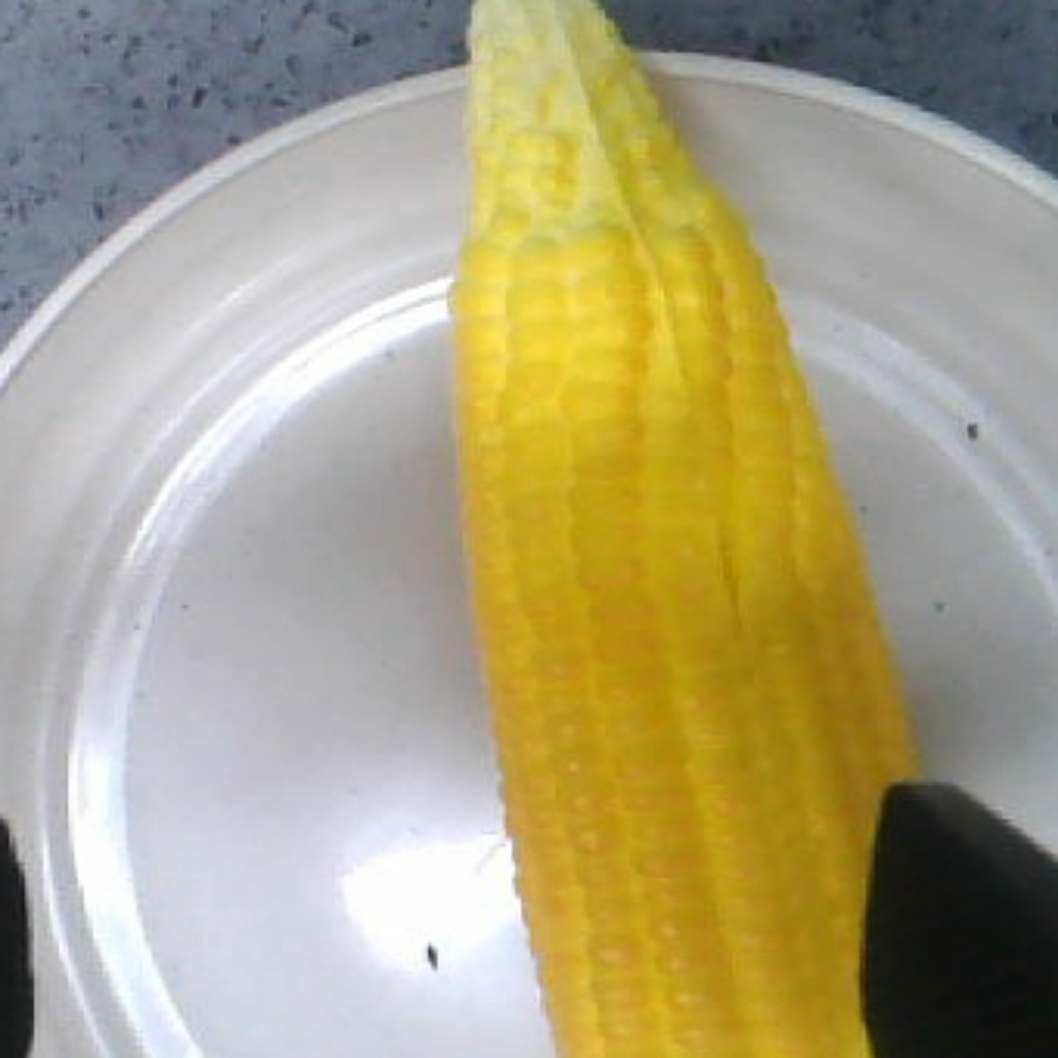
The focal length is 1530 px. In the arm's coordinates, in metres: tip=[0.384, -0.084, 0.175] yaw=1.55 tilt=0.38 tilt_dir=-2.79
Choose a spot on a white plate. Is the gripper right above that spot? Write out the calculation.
White plate: at (165, 640)
Going straight down, the gripper lands at: (512, 765)
Offset right in the picture ≈ -0.053 m
Offset up in the picture ≈ 0.009 m
Picture right, in the arm's axes = (cos(yaw), sin(yaw)) = (cos(1.55), sin(1.55)) = (0.021, 1.000)
Picture up, in the arm's axes = (-sin(yaw), cos(yaw)) = (-1.000, 0.021)
Move = offset right × picture right + offset up × picture up = -0.053 × (0.021, 1.000) + 0.009 × (-1.000, 0.021) = (-0.010, -0.053) m
Target = tip + move = (0.384, -0.084) + (-0.010, -0.053) = (0.374, -0.137) m
Length of the move = √((-0.010)² + (-0.053)²) = 0.054 m
Lined up (within 0.02 m)? 0.054 ≥ 0.02, so no
